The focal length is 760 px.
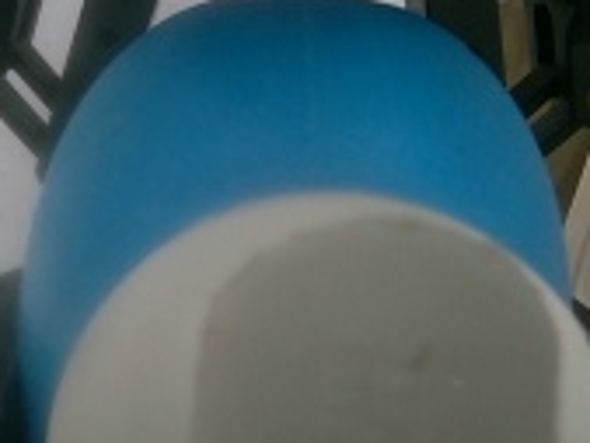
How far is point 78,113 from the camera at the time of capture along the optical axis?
0.083m

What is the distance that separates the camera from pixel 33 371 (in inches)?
2.96

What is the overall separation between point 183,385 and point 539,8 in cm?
9.5

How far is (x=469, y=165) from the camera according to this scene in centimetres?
7.4

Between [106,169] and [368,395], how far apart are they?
0.034 meters

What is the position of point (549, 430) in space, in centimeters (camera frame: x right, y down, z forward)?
(2.0, 1.7, 6.2)

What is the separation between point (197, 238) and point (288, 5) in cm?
3.3

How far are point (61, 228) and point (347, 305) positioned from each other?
0.033 meters

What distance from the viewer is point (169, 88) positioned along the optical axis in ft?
0.249

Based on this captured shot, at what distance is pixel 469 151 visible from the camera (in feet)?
0.247

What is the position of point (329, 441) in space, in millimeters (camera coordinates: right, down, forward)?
(3, 17, 59)

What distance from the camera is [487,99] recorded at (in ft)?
0.270

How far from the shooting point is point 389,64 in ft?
0.255

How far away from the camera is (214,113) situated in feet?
0.235

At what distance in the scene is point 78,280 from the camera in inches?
2.79

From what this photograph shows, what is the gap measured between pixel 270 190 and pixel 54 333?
27mm

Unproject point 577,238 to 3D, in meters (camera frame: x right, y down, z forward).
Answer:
(0.164, 0.011, 0.473)
